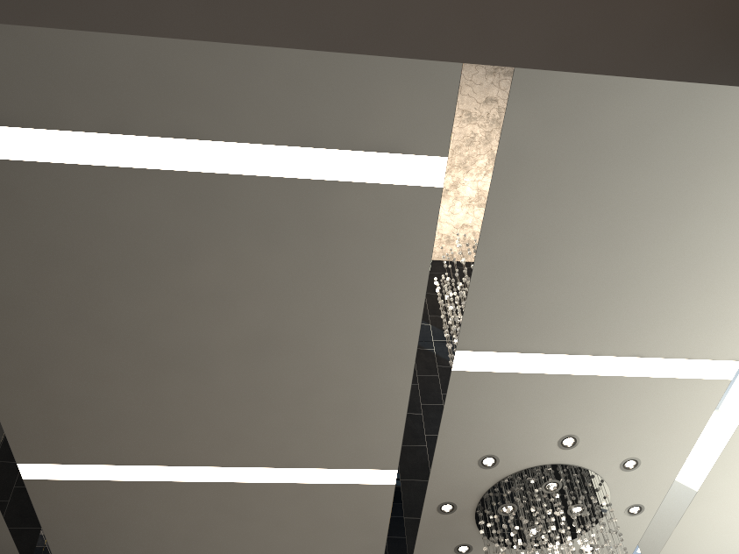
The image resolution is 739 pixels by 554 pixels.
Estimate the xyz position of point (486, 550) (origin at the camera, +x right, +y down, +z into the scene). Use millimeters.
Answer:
(1076, 2480, 6614)

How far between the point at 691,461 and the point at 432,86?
4.21 meters

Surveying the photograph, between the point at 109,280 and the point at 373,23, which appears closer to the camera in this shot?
the point at 373,23

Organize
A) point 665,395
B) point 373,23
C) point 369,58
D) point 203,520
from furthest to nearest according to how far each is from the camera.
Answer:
point 203,520
point 665,395
point 369,58
point 373,23

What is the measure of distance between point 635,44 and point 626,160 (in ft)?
12.6

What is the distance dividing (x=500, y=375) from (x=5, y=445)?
4.05 metres

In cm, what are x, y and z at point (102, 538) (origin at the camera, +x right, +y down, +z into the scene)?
(-253, 243, 685)

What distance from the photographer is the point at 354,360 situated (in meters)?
5.78

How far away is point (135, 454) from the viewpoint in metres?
6.24

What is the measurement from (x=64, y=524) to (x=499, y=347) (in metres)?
4.27

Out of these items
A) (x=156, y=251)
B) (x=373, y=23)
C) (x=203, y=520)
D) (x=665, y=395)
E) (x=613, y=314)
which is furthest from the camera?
(x=203, y=520)

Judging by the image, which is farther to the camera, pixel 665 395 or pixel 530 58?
pixel 665 395

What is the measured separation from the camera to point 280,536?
22.9 ft

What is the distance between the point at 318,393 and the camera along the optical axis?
595 centimetres

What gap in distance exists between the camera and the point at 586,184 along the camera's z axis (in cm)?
505

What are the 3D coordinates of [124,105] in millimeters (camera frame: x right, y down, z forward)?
(-1374, -928, 4655)

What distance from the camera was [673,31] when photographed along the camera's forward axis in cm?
133

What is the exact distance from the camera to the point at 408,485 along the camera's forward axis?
21.7 ft

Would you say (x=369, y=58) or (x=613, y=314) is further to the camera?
(x=613, y=314)

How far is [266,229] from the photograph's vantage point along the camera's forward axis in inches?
202

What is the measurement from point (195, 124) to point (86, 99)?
59 cm

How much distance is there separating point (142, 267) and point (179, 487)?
227cm

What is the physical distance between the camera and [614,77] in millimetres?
4684
